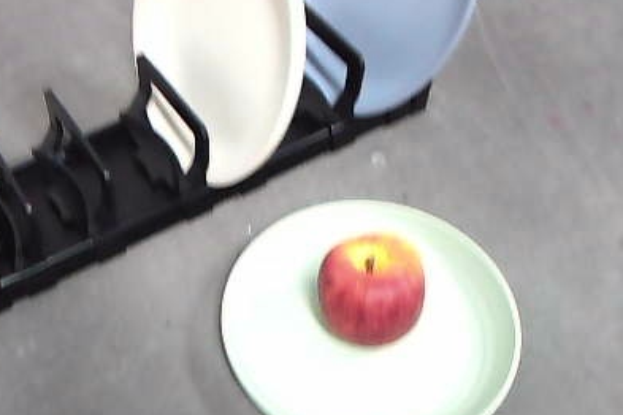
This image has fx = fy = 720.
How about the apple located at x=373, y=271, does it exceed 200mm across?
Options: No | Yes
No
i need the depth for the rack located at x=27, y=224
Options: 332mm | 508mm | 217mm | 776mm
508mm
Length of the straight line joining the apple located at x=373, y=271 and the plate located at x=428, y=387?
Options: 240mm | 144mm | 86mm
86mm
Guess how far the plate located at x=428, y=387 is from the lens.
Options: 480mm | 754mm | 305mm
480mm
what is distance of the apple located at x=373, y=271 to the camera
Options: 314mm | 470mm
470mm
